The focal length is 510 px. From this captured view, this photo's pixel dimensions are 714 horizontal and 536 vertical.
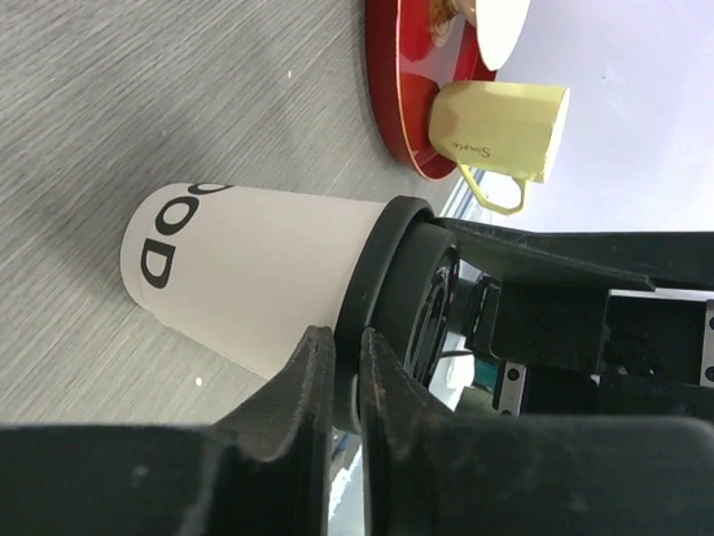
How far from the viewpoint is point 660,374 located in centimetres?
21.5

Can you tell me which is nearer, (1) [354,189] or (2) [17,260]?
(2) [17,260]

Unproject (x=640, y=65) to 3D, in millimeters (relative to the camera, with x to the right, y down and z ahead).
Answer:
(326, -233, 582)

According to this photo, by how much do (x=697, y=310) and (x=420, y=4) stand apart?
305mm

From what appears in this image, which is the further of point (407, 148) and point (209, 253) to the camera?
point (407, 148)

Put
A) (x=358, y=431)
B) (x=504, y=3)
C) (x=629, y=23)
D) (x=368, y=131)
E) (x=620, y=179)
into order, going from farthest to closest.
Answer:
(x=620, y=179)
(x=629, y=23)
(x=504, y=3)
(x=368, y=131)
(x=358, y=431)

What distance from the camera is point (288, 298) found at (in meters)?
0.161

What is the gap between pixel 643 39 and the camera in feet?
1.842

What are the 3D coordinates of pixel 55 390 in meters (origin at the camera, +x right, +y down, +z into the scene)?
(-0.117, 0.047, 0.194)

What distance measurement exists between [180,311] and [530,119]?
0.336m

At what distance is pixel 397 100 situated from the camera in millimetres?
347

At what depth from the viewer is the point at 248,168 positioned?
265mm

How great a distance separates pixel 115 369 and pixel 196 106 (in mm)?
120

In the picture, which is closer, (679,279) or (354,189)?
(679,279)

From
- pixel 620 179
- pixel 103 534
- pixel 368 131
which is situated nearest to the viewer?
pixel 103 534

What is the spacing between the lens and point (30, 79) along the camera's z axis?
158mm

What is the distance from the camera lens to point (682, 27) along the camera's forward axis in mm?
536

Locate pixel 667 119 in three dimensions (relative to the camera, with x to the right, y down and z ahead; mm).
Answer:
(376, -179, 612)

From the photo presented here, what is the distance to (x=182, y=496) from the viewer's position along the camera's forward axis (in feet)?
0.113

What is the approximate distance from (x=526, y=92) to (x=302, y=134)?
22.3 centimetres

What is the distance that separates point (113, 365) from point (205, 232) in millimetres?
82

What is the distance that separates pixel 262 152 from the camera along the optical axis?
272mm

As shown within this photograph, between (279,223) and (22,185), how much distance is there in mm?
84
